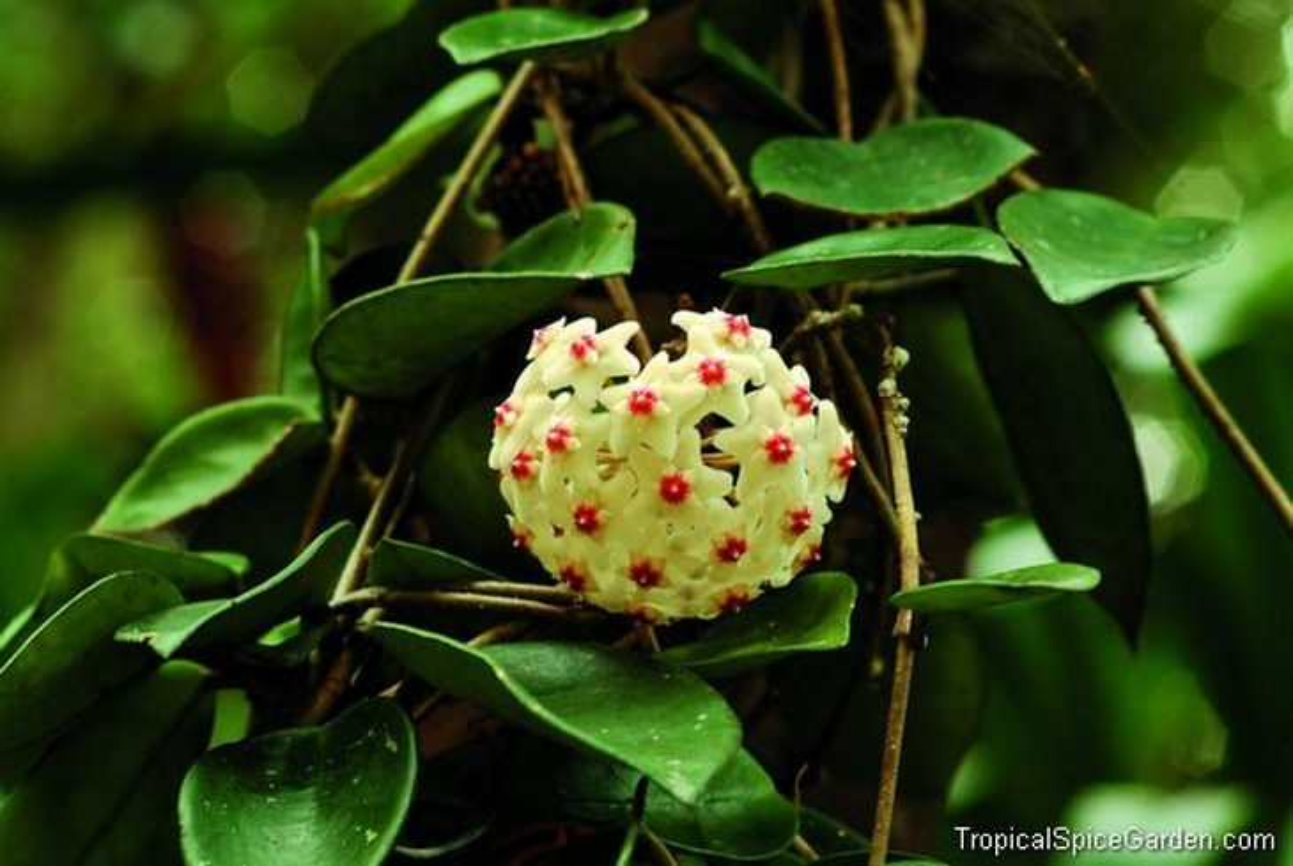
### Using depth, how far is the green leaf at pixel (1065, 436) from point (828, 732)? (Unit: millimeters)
Estimated: 94 mm.

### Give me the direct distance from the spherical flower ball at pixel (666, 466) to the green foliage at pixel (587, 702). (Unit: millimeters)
Close to 49 mm.

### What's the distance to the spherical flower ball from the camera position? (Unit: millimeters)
Roughly 441 mm.

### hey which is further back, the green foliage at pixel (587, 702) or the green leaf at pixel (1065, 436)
The farther one is the green leaf.

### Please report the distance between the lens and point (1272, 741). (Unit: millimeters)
It's about 690 mm away.

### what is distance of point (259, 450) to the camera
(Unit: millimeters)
The depth is 547 mm.

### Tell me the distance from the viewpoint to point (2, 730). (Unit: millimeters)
Around 450 mm.

